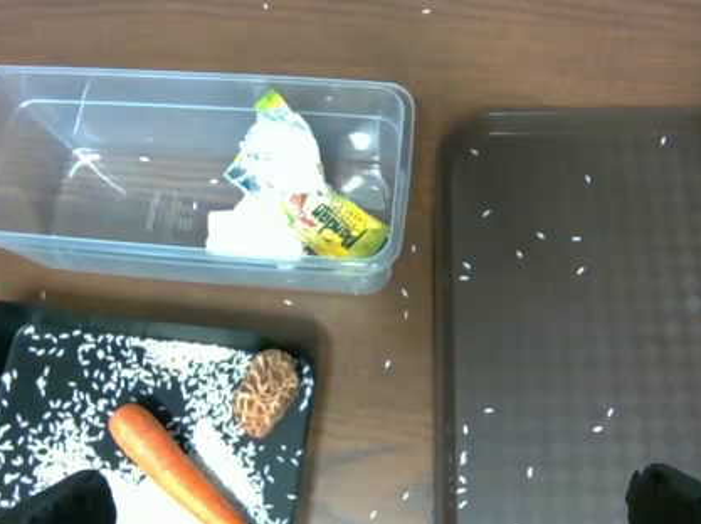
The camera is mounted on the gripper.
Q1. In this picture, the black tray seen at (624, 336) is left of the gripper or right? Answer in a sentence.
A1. From the hand's current position, the black tray seen at (624, 336) is to the right.

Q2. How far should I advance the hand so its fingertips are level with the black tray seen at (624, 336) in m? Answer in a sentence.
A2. Looking down the gripper's axis, the fingertips are behind the black tray seen at (624, 336) by 0.280 metres.

